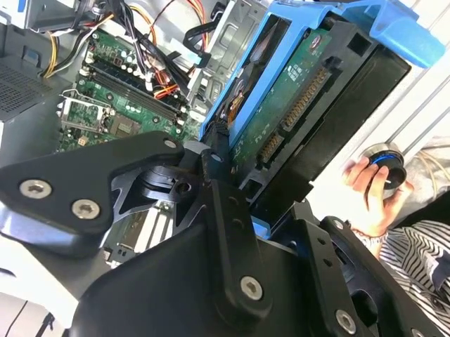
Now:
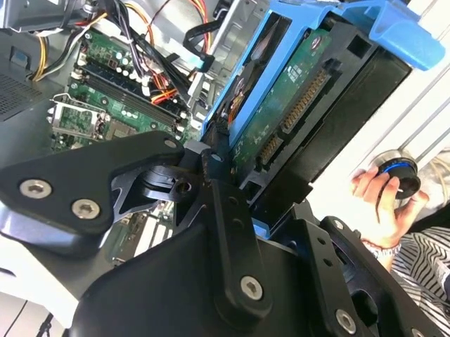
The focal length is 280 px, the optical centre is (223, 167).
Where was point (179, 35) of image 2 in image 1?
[179, 35]
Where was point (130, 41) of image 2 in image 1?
[134, 41]
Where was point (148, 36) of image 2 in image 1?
[151, 35]
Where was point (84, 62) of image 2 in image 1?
[92, 60]
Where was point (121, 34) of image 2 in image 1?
[125, 34]
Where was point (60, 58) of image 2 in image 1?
[69, 56]
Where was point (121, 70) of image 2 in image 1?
[125, 67]
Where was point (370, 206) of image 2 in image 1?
[359, 195]
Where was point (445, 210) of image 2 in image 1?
[434, 204]
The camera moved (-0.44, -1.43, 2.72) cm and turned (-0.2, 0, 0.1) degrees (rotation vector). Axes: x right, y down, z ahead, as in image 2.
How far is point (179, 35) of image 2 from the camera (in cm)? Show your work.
In image 1: (179, 35)
Lens distortion: small
Without the rotation = (179, 35) rotated by (0.2, 0, -0.1) degrees = (179, 34)
Shift in y = 34 - 35 = -1 px, too small to triangulate
Depth by eye ≈ 36.0 cm
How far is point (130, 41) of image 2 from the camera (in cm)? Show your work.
In image 1: (134, 41)
Lens distortion: small
Without the rotation = (134, 41) rotated by (0.2, 0, -0.1) degrees = (134, 40)
Shift in x = 134 - 130 = 4 px, too small to triangulate
Depth by eye ≈ 29.3 cm
